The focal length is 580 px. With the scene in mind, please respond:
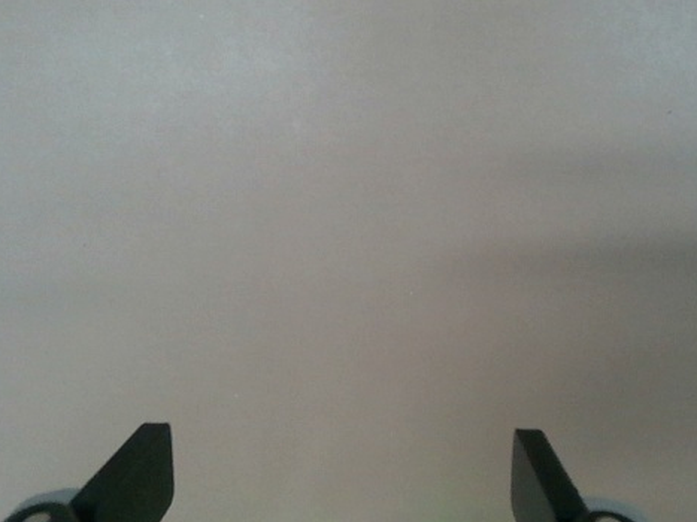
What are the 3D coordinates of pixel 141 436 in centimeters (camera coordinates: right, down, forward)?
(-5.1, 4.3, 14.6)

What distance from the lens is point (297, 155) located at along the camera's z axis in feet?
1.922

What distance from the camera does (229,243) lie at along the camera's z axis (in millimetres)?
615

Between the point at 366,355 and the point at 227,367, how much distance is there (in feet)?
0.507

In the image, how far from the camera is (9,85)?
23.32 inches

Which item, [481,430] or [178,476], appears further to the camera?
[178,476]

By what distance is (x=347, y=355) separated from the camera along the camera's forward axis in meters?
0.636

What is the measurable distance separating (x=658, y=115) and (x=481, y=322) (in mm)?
273

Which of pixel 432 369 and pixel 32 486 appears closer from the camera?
pixel 432 369

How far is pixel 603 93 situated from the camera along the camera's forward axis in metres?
0.545

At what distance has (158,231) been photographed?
2.028 ft

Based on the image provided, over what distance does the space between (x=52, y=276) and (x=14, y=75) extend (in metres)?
0.211

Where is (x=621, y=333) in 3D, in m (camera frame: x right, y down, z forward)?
(0.292, 0.077, 0.604)

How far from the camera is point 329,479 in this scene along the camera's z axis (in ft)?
2.220

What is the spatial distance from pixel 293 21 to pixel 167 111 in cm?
15.4

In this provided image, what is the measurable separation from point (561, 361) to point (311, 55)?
0.413 meters

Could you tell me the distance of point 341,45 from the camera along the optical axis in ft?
1.823

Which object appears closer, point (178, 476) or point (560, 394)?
point (560, 394)

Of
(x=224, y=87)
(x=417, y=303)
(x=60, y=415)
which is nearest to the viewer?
(x=224, y=87)

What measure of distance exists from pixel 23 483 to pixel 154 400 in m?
0.203

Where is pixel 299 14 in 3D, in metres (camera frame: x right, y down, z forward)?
(-0.047, -0.238, 0.552)

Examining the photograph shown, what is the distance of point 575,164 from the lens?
1.853 feet

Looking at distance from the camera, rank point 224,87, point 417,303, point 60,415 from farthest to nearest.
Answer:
1. point 60,415
2. point 417,303
3. point 224,87
